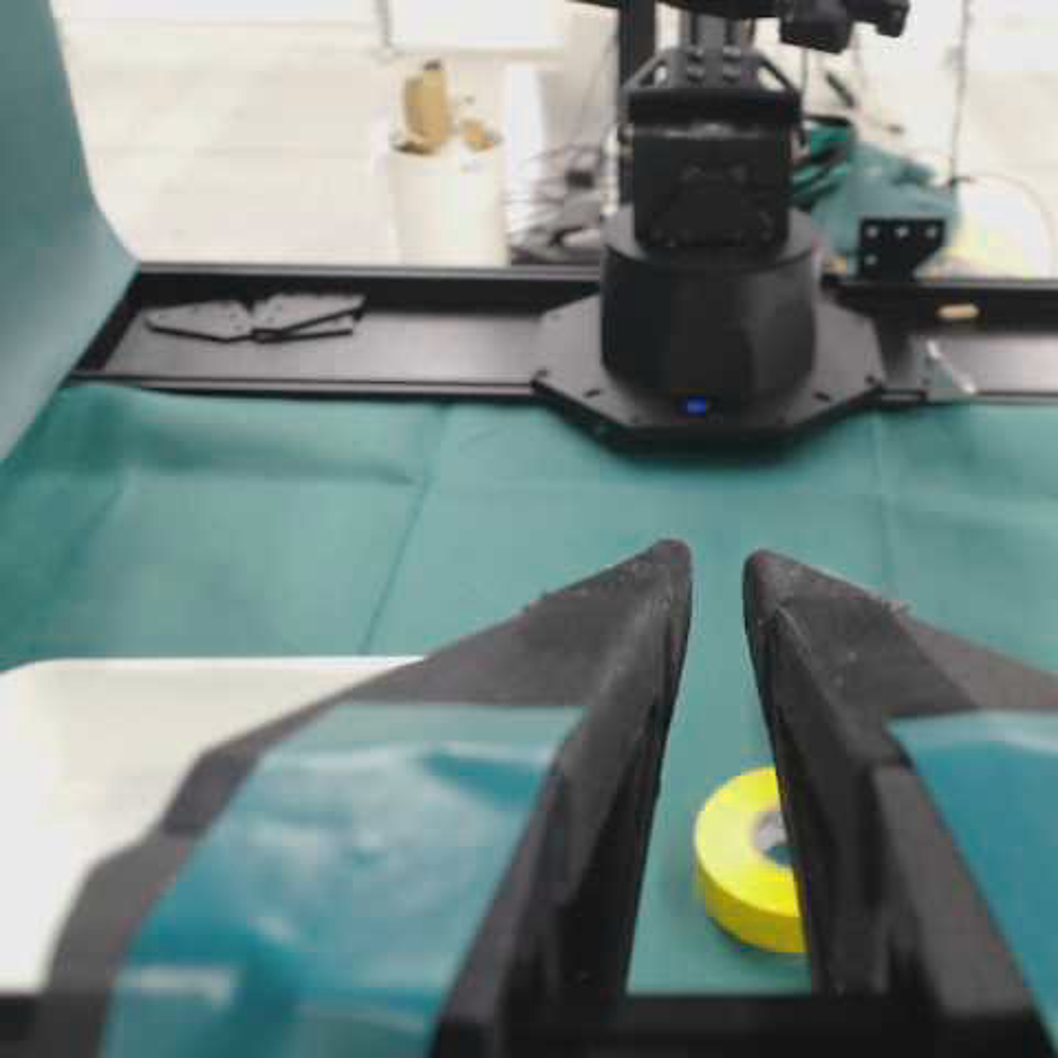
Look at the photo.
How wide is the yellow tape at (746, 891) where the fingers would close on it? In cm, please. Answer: 2.8 cm.
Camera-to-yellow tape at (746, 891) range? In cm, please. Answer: 47.3 cm.
